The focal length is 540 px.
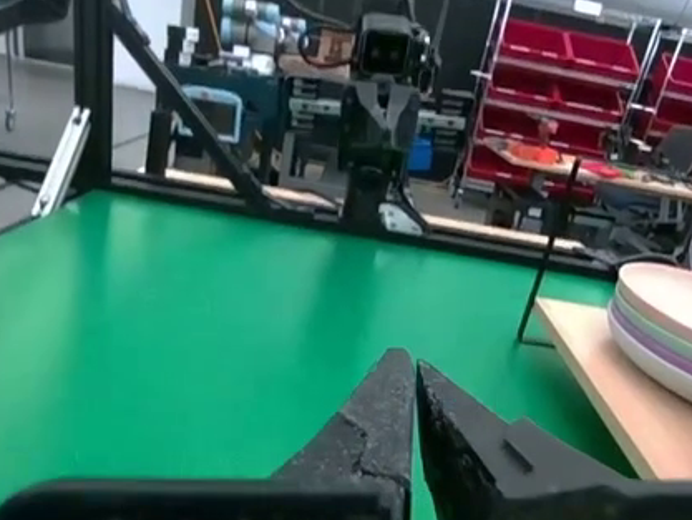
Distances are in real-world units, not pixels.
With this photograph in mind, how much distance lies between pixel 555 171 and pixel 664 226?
1.085 meters

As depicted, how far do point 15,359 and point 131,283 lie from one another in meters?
0.139

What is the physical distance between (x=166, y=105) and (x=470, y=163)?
293.3 centimetres

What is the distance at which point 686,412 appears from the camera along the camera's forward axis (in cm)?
34.3

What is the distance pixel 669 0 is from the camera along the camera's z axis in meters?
3.741

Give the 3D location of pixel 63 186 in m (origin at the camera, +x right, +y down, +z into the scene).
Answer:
(-0.329, -0.085, 0.631)

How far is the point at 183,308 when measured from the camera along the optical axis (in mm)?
450

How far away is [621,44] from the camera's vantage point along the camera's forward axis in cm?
345.8

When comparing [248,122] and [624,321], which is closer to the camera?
[624,321]

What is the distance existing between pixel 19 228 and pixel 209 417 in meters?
0.345

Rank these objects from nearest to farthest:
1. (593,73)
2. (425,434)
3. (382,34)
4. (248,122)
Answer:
(425,434), (382,34), (248,122), (593,73)

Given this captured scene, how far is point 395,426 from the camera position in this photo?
72 millimetres

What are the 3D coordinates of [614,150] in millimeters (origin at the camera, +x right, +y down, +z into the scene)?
(1692, -689, 3379)

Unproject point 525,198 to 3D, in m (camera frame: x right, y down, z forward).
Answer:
(0.960, -0.328, 2.885)

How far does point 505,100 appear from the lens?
3.512 meters

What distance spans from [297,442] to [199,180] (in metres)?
0.524

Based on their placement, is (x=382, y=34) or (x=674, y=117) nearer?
(x=382, y=34)

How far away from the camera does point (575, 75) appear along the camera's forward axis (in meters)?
3.450

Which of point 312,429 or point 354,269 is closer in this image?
point 312,429

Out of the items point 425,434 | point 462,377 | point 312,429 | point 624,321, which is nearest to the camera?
point 425,434

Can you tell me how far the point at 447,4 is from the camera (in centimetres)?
356.3

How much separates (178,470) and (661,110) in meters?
4.080

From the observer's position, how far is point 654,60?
356.1 cm
